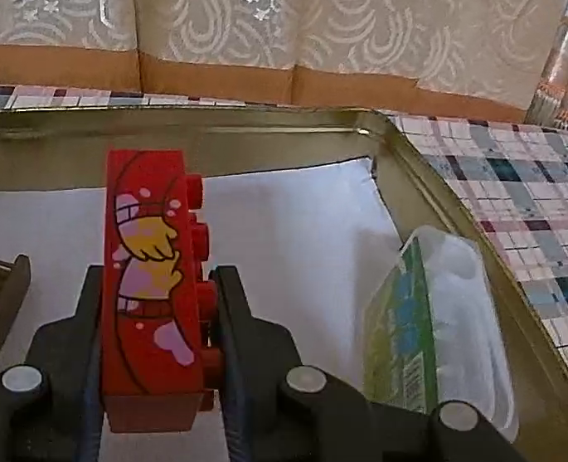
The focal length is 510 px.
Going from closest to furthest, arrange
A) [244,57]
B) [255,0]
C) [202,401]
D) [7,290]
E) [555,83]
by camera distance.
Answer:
[202,401]
[7,290]
[255,0]
[244,57]
[555,83]

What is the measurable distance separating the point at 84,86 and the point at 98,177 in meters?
0.11

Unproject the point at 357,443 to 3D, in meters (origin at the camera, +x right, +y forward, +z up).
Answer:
(0.012, 0.072, -0.032)

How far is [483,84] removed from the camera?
1.132ft

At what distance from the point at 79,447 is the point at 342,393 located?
4.3cm

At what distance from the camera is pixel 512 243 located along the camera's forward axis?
27.0 cm

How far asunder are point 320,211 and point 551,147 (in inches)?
9.55

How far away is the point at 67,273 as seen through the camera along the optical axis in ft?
0.61

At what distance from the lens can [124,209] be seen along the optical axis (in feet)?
0.36

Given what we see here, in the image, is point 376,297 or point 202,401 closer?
point 202,401

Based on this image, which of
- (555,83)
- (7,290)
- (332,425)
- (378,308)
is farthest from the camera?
(555,83)

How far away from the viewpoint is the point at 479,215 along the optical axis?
28.2 centimetres

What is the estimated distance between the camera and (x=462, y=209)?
19.2 centimetres

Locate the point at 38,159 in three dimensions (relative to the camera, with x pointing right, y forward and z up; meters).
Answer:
(-0.107, 0.203, 0.030)

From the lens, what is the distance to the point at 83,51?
0.28 m

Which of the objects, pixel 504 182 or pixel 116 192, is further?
pixel 504 182

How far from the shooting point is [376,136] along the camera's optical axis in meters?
0.24

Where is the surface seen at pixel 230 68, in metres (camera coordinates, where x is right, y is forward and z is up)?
(-0.032, 0.303, 0.100)

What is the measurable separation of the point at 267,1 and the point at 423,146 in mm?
136

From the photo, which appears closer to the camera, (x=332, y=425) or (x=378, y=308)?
(x=332, y=425)

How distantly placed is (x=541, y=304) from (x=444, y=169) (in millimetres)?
110

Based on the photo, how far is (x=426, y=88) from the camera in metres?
0.34

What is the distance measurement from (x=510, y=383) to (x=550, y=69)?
338mm
